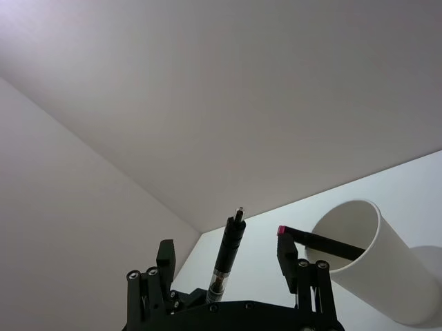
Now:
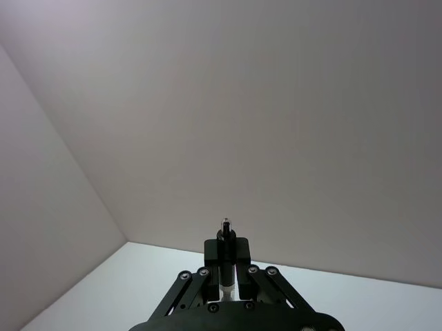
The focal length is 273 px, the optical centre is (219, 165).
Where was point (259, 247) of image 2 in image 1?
[317, 177]
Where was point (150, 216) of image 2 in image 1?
[210, 198]
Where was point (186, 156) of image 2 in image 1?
[214, 121]
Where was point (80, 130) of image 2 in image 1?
[122, 148]
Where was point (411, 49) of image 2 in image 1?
out of view
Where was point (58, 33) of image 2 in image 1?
[71, 69]
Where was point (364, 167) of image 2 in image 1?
[376, 33]
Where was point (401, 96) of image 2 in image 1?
out of view
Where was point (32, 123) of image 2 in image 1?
[83, 159]
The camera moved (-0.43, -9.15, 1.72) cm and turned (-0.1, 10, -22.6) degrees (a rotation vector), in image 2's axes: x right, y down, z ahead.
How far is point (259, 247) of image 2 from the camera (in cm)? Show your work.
In image 1: (317, 177)
Lens distortion: small
With the camera's turn undone = (317, 177) rotated by (0.1, -10, 22.6) degrees = (256, 202)
Parallax in y = 202 − 247 = -45 px
Pixels from centre = 202 − 165 = 37 px
Depth = (focal length × move down − pixels from centre × move ahead) ÷ parallax = (273 × (-9.15) − 37 × 1.72) ÷ (-45) = (-2497.95 − 63.64) ÷ (-45) = -2561.59 ÷ (-45) = 56.9 cm
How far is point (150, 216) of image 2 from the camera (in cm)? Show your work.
In image 1: (210, 198)
Lens distortion: small
With the camera's turn undone = (210, 198) rotated by (0.1, -10, 22.6) degrees = (150, 183)
Parallax in y = 183 − 216 = -33 px
Pixels from centre = 183 − 165 = 18 px
Depth = (focal length × move down − pixels from centre × move ahead) ÷ parallax = (273 × (-9.15) − 18 × 1.72) ÷ (-33) = (-2497.95 − 30.96) ÷ (-33) = -2528.91 ÷ (-33) = 76.6 cm
